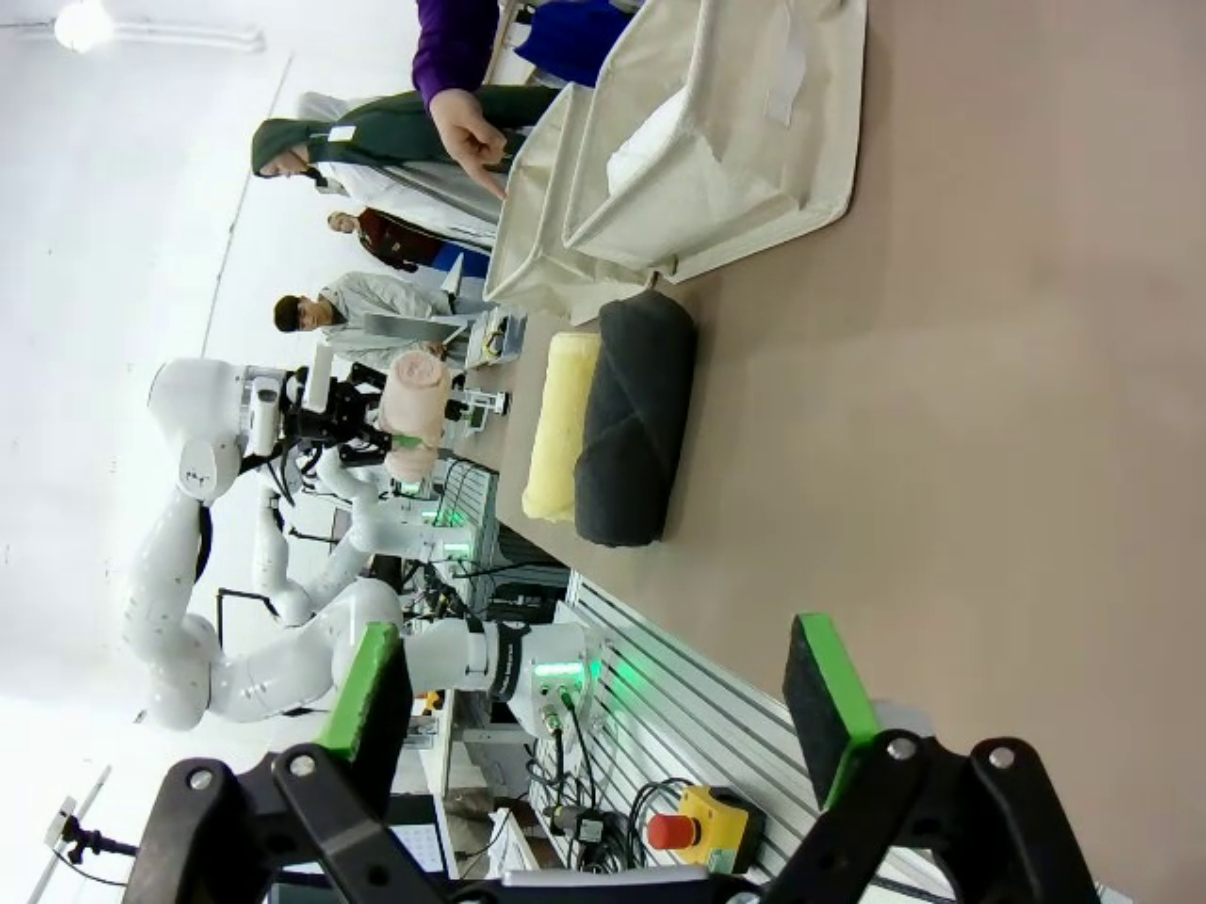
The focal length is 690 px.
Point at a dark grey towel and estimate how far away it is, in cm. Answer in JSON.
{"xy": [637, 400], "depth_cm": 56.2}
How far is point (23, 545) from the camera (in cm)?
383.4
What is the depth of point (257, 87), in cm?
454.2
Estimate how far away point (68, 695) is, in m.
3.739
